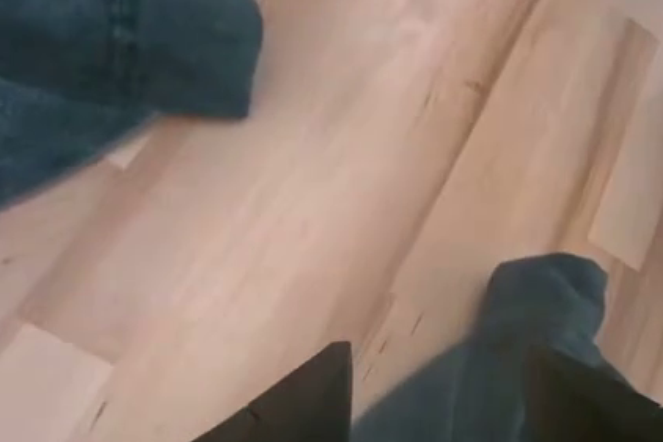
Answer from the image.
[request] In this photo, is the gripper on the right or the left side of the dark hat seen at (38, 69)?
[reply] right
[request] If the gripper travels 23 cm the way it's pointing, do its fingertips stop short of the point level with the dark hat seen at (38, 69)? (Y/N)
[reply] N
